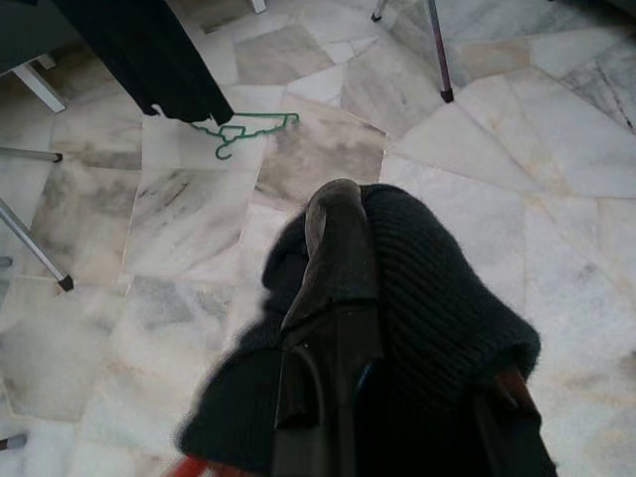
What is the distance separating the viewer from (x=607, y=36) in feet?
3.300

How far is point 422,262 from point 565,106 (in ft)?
3.569

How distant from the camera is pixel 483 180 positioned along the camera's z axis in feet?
2.932

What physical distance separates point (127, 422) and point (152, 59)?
0.701 m

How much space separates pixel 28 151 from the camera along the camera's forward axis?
3.236 ft

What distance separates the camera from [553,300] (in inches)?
30.81

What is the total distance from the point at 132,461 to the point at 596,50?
4.602 feet

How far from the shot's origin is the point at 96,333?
86.9 cm

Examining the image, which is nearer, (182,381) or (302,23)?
(182,381)

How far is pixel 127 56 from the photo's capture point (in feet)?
2.372

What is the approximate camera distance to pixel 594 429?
68.9cm

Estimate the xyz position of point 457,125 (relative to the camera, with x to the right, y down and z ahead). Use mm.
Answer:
(335, -260, 959)

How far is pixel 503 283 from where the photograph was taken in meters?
0.805

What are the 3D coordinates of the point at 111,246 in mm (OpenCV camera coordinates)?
(-499, 32, 957)

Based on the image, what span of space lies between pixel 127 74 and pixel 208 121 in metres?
0.316

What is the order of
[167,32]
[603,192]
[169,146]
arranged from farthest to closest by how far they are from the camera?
[169,146], [603,192], [167,32]

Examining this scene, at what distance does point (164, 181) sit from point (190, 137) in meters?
0.143

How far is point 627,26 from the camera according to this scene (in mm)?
1009

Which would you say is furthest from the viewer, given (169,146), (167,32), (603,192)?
(169,146)

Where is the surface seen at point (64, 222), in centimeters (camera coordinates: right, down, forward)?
(-65.1, -2.9, 101.2)

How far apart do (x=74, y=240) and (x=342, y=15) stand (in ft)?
3.206

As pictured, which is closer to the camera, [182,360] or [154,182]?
[182,360]

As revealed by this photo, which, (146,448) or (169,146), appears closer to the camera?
(146,448)
